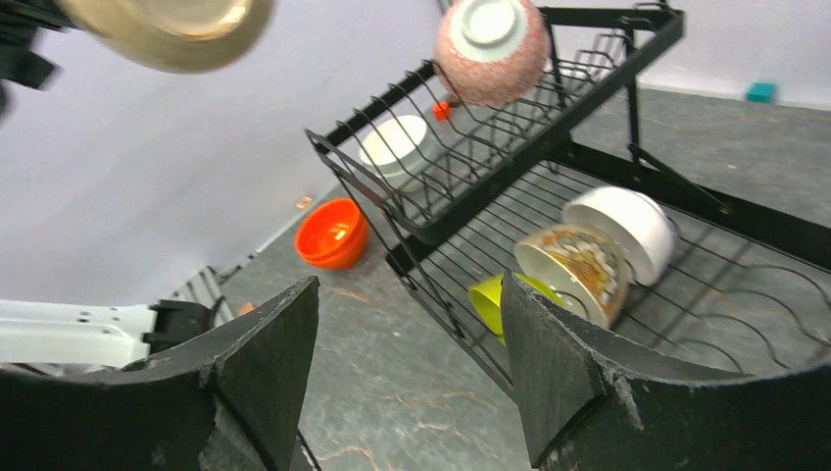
the beige bowl located at column 569, row 255 overall length: 9.6 cm.
the beige bowl located at column 569, row 255 width across: 6.7 cm.
